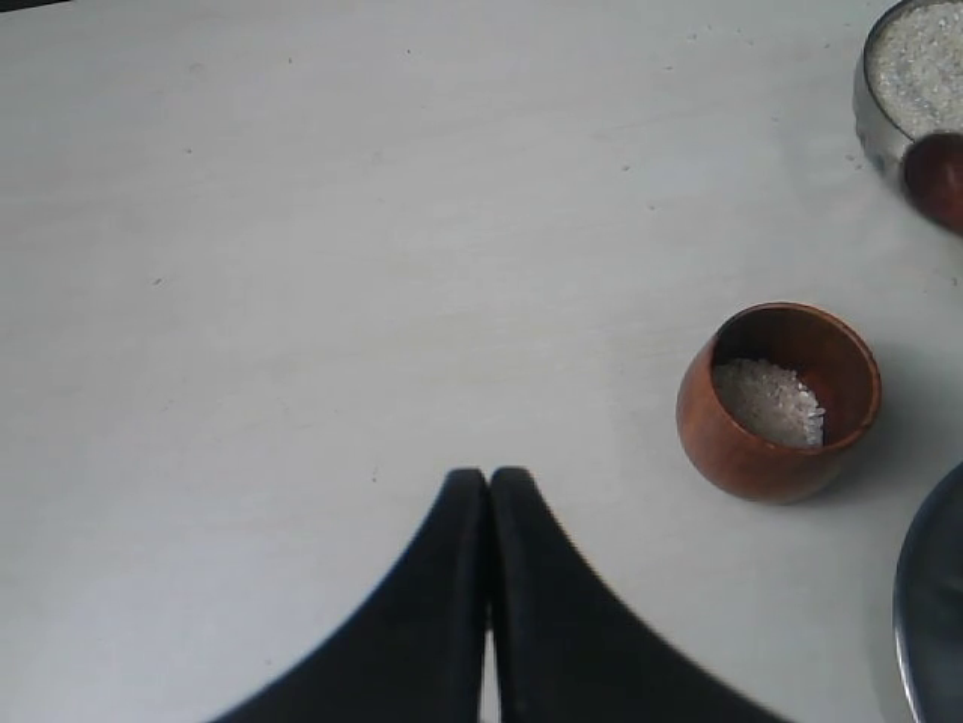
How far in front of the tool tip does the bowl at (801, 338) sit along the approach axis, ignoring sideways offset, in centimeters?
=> 21 cm.
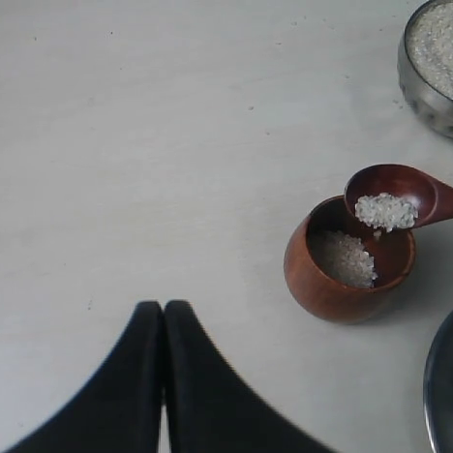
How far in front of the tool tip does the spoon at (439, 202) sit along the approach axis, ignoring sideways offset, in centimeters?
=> 16 cm.
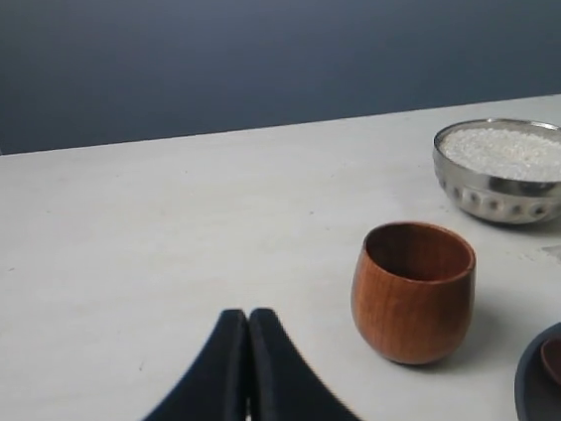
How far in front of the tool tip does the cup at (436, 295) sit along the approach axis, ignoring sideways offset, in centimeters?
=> 15 cm.
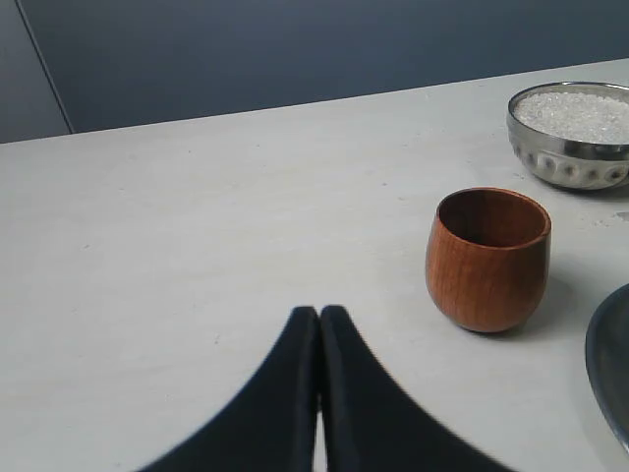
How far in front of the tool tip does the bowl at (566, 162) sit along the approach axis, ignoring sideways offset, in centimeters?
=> 30 cm.
